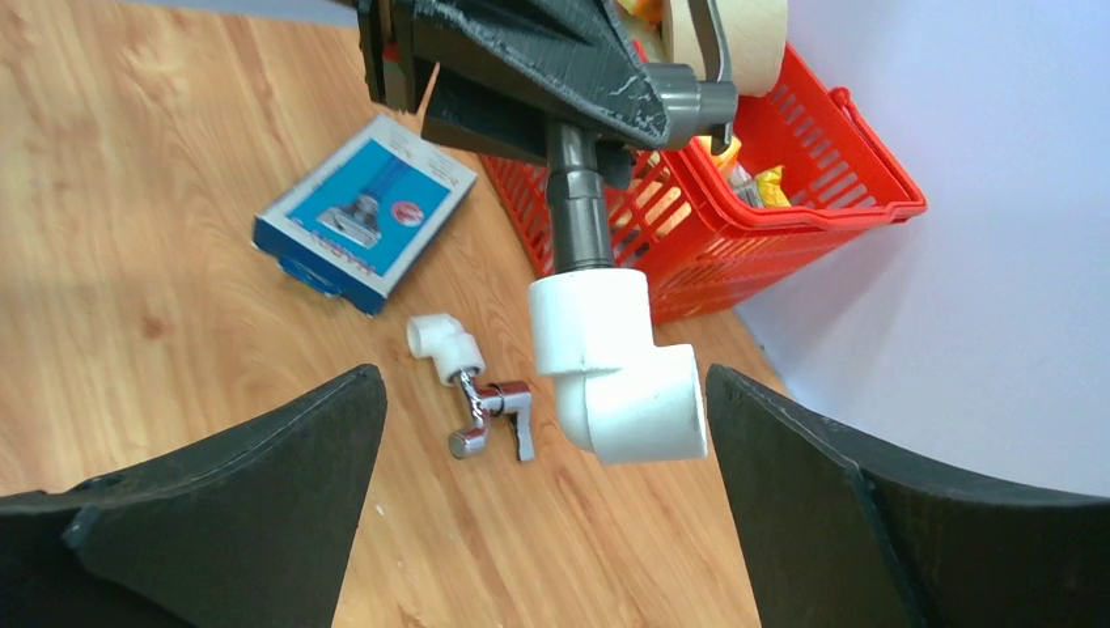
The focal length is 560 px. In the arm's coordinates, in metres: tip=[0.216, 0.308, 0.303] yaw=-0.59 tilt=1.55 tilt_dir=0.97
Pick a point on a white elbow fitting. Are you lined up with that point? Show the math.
White elbow fitting: pixel (630, 411)
Where the gripper would land if lowered vertically: (329, 588)
Error right in the image ≈ 0.027 m
Error up in the image ≈ -0.007 m (as if seen from straight overhead; perspective puts the point's pixel above the landing spot)
Image right, in the arm's axes = (cos(yaw), sin(yaw)) = (cos(-0.59), sin(-0.59)) = (0.831, -0.556)
Image up, in the arm's axes = (-sin(yaw), cos(yaw)) = (0.556, 0.831)
Move = error right * image right + error up * image up = 0.027 * (0.831, -0.556) + (-0.007) * (0.556, 0.831) = (0.019, -0.021) m
New position = tip + move = (0.216, 0.308) + (0.019, -0.021) = (0.235, 0.287) m
Distance to move = sqrt(0.019^2 + (-0.021)^2) = 0.028 m
Lined up (within 0.02 m)? 0.028 >= 0.02, so no
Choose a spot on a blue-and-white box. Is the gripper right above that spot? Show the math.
Blue-and-white box: pixel (348, 228)
Where the gripper would land if lowered vertically: (329, 588)
Error right in the image ≈ -0.054 m (as if seen from straight overhead; perspective puts the point's pixel right of the landing spot)
Error up in the image ≈ 0.259 m
Image right, in the arm's axes = (cos(yaw), sin(yaw)) = (cos(-0.59), sin(-0.59)) = (0.831, -0.556)
Image up, in the arm's axes = (-sin(yaw), cos(yaw)) = (0.556, 0.831)
Move = error right * image right + error up * image up = -0.054 * (0.831, -0.556) + 0.259 * (0.556, 0.831) = (0.099, 0.245) m
New position = tip + move = (0.216, 0.308) + (0.099, 0.245) = (0.315, 0.553) m
Distance to move = sqrt(0.099^2 + 0.245^2) = 0.264 m
Lined up (within 0.02 m)? 0.264 >= 0.02, so no
